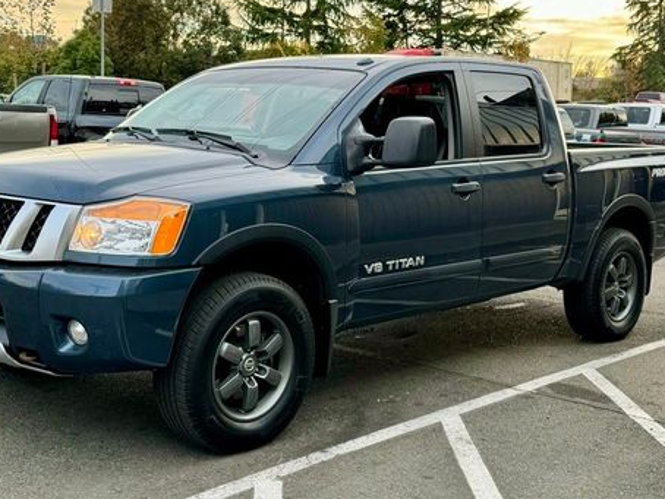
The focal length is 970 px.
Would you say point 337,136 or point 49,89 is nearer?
point 337,136

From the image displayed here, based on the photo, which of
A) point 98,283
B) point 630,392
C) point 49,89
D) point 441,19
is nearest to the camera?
point 98,283

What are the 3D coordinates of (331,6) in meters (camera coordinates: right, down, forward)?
(-0.03, -11.34, 44.75)

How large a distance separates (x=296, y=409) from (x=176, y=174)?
124 centimetres

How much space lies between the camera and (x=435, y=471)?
4248mm

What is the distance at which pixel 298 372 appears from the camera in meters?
4.53

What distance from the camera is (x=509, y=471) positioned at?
4.29m

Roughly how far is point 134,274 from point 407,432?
1.64m

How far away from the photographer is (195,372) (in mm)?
4057

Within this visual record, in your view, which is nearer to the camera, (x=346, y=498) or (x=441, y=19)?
(x=346, y=498)

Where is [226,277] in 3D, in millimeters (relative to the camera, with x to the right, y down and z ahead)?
(-465, 122, 4223)

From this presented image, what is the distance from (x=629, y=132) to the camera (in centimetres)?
2162

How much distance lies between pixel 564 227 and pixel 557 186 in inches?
11.1

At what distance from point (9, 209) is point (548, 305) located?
16.8 ft

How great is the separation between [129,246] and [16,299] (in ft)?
1.71

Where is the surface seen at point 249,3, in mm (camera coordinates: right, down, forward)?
(-3871, -11517, 44798)

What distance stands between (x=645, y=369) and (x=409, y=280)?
6.46 ft

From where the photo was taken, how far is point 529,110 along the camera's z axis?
20.1ft

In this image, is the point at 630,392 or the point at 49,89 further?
the point at 49,89

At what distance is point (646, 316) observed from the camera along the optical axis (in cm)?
777

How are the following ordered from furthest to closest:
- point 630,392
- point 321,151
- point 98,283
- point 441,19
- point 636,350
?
point 441,19
point 636,350
point 630,392
point 321,151
point 98,283

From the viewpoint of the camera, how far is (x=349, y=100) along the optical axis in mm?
4903

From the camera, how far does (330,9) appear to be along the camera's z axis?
44688 mm
